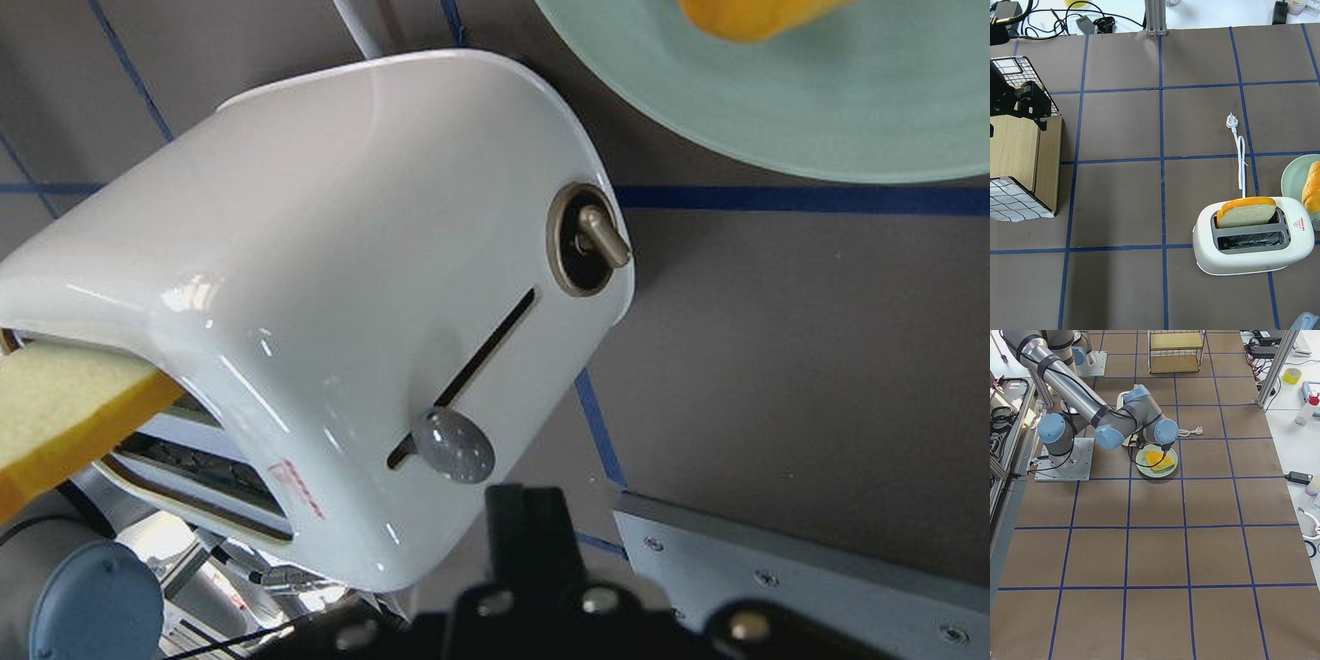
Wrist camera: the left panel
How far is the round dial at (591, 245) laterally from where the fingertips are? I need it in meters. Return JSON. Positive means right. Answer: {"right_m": 0.034}
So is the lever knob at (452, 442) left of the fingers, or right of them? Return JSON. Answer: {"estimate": "left"}
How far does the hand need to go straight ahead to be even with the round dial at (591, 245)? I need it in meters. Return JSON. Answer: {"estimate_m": 0.139}
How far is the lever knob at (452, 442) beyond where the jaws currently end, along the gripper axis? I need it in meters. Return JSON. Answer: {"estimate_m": 0.062}
